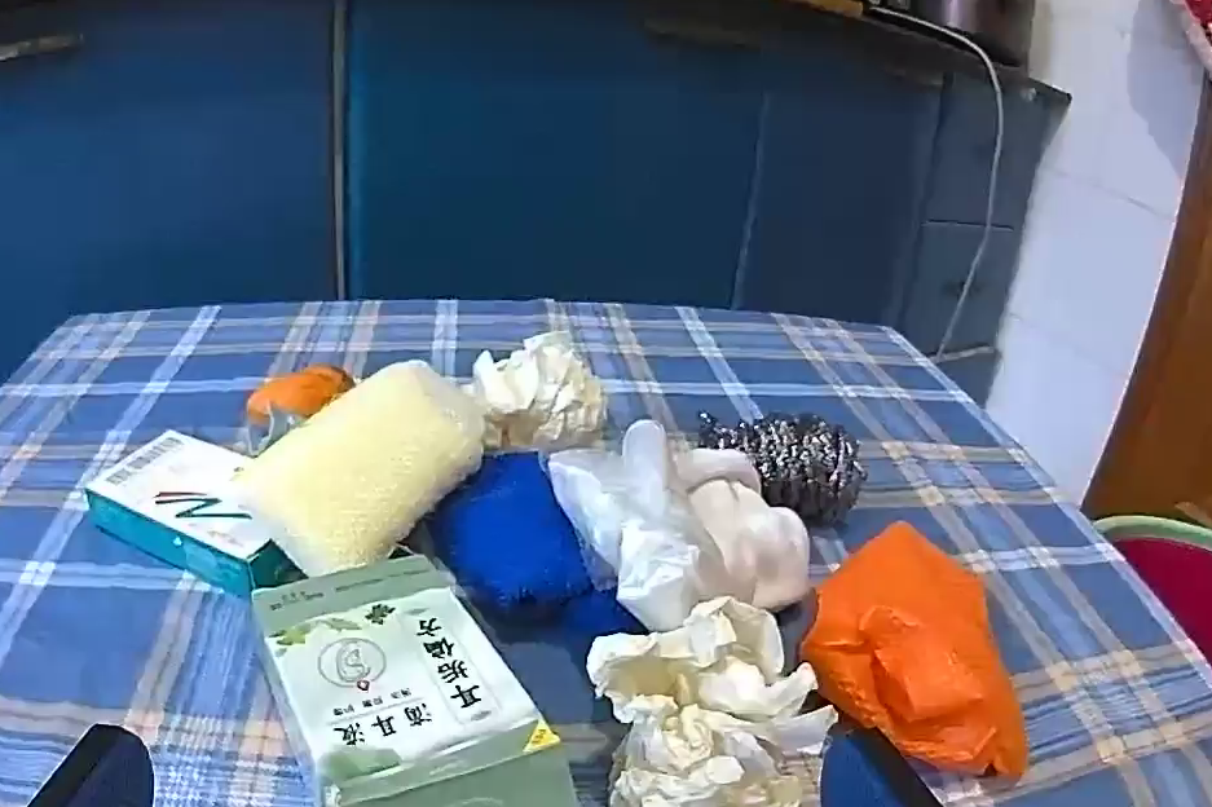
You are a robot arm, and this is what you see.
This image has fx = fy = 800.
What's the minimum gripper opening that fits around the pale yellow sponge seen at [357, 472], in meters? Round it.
0.05 meters
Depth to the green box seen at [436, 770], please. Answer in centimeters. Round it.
18 centimeters
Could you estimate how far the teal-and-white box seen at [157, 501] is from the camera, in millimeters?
273 millimeters
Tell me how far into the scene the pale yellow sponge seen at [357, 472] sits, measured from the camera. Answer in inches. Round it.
10 inches
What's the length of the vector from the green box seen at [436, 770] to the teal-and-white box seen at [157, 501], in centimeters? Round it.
16 centimeters
